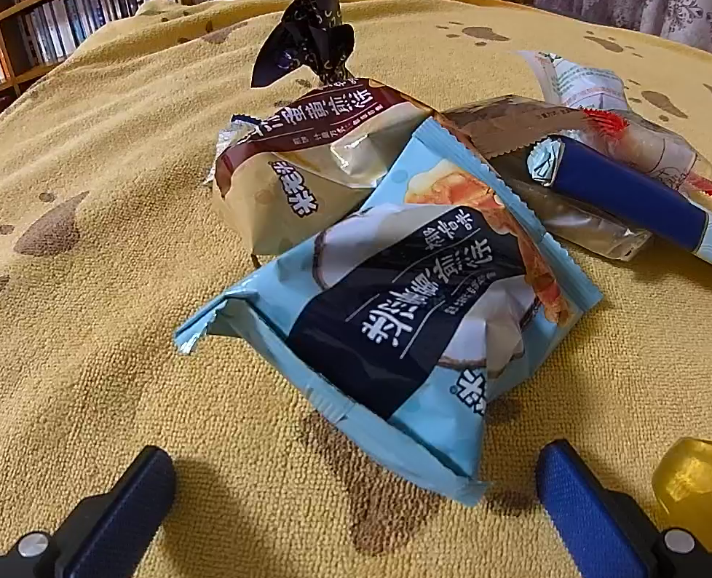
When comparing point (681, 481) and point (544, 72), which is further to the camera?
point (544, 72)

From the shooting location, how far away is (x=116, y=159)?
19.7 cm

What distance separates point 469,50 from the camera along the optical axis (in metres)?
0.307

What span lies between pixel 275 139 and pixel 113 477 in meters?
0.111

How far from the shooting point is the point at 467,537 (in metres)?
0.096

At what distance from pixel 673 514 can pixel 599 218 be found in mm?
102

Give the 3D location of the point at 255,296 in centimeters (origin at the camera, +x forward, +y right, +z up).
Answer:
(8.6, -2.0, -0.1)

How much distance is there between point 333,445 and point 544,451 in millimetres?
55

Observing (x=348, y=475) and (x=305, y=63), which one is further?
(x=305, y=63)

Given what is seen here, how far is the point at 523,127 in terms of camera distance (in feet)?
0.523

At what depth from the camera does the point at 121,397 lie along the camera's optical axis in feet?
0.390

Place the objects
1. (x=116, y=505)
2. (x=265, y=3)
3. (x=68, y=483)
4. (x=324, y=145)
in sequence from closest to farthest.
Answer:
(x=116, y=505) → (x=68, y=483) → (x=324, y=145) → (x=265, y=3)

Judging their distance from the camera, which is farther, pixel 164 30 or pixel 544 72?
pixel 164 30

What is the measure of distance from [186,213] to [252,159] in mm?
64

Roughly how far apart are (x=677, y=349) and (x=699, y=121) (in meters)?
0.252

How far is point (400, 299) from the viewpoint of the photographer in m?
0.092

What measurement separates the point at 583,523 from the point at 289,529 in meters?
0.070

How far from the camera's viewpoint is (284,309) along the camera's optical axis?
0.086 m

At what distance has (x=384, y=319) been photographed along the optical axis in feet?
0.288

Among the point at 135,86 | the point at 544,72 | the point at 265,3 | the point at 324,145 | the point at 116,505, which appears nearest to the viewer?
the point at 116,505

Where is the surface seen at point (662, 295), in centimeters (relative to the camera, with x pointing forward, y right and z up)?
(14.5, 11.9, 0.0)

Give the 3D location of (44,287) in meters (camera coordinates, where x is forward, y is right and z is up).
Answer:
(0.141, -0.119, 0.003)

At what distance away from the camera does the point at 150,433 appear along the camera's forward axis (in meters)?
0.113
